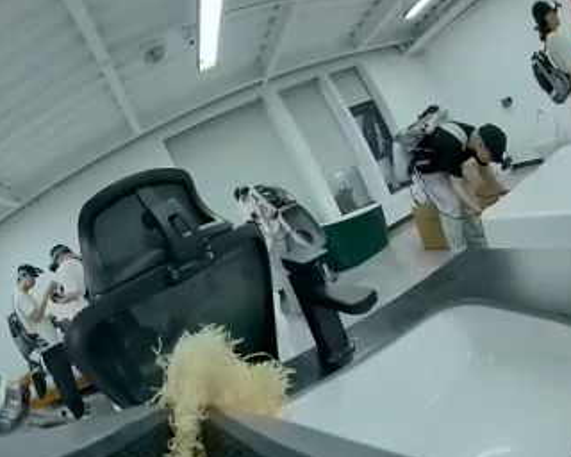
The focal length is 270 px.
Q: Can you tell how far the spot at pixel x=229, y=204 is from the camera?
A: 3.61 metres
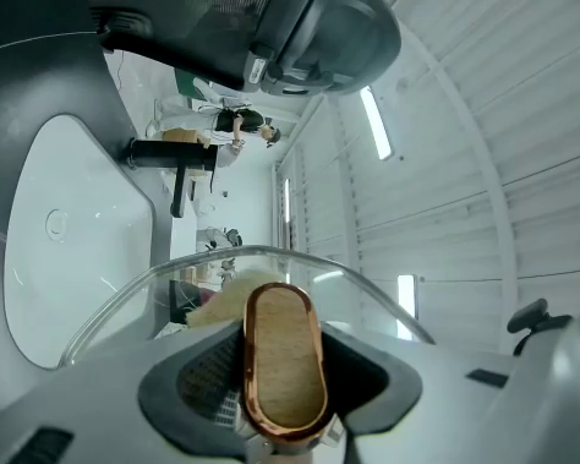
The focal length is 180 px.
Q: Can you tell how far the spot at pixel x=258, y=66 is from the camera?
A: 0.23 metres
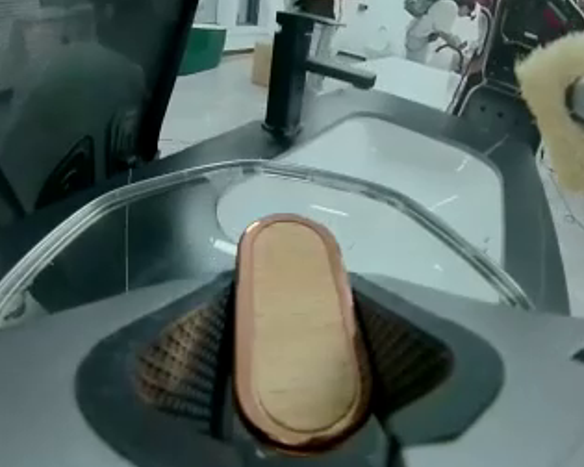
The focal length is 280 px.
Q: Can you tell how far the scrubber located at x=549, y=86 is from the camera?
A: 0.11 metres
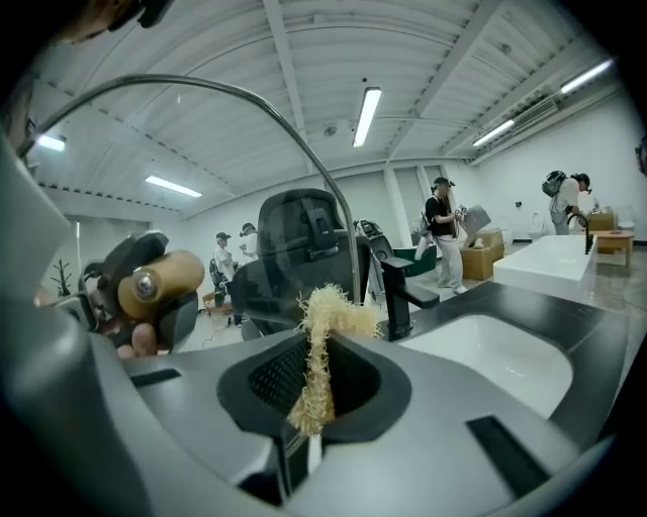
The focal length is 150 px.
Q: Can you tell how far the straw-coloured fibre scrubber located at x=320, y=332 is from the camera?
A: 0.10 metres
